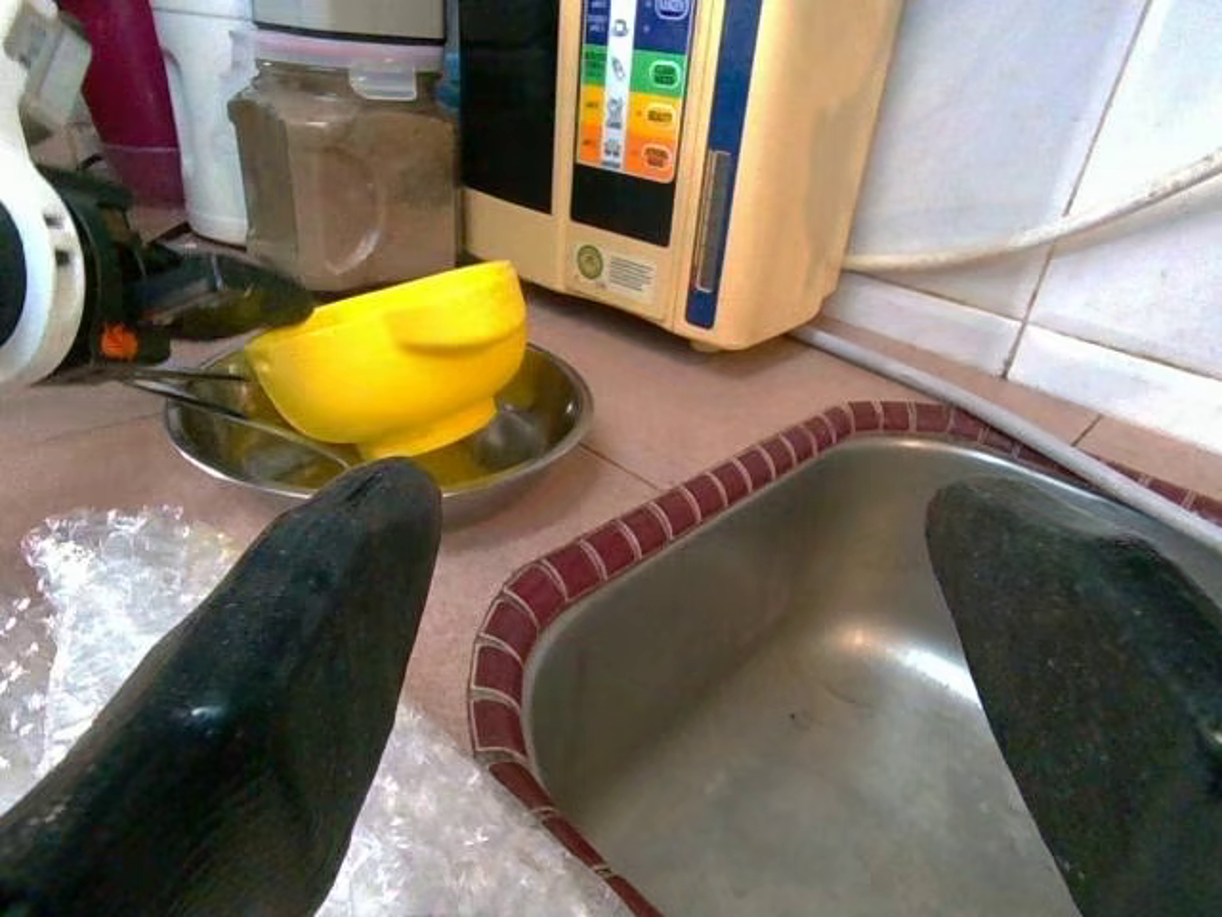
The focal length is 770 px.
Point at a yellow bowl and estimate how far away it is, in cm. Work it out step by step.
Location: (392, 371)
Edge pixels: (276, 404), (526, 337)
Size in pixels = √((526 - 276)² + (404 - 337)²) = 259 px
Actual size ≈ 9.2 cm
Depth = focal length × actual size / size in pixels = 770 × 9.2 / 259 = 27.4 cm
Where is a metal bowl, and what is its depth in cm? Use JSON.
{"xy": [545, 405], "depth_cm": 34.1}
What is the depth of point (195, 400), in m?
0.275
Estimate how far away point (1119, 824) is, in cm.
6.7
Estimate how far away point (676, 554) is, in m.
0.309
